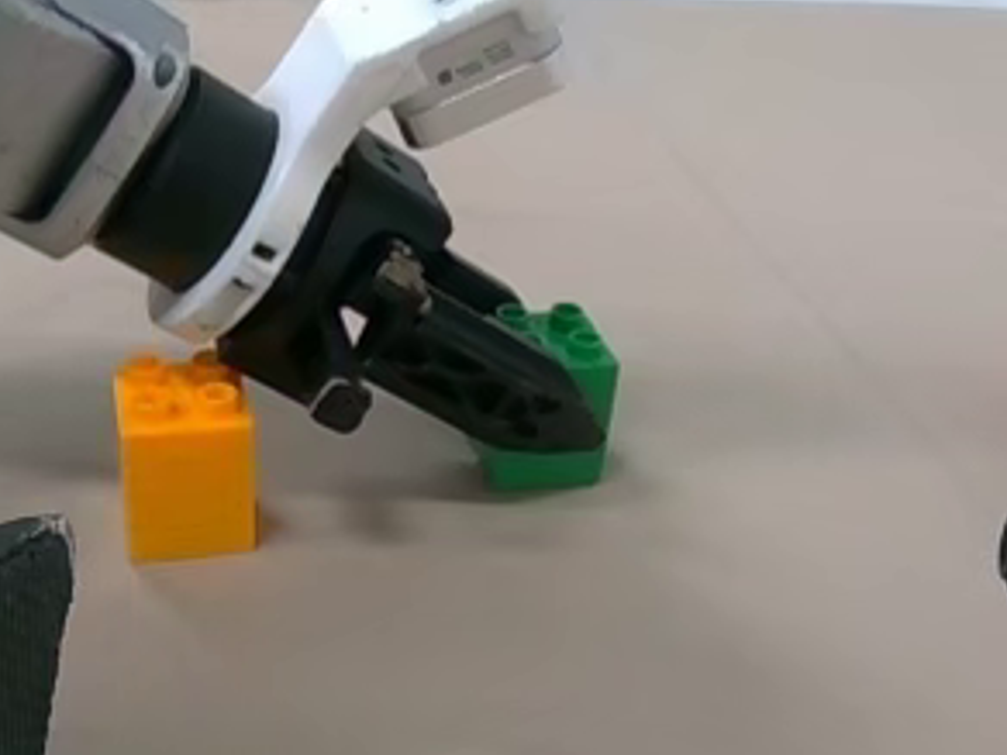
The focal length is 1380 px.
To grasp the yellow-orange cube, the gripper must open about 1.2 inches.
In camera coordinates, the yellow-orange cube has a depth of 12.5 inches.
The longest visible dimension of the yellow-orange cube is 1.9 inches.
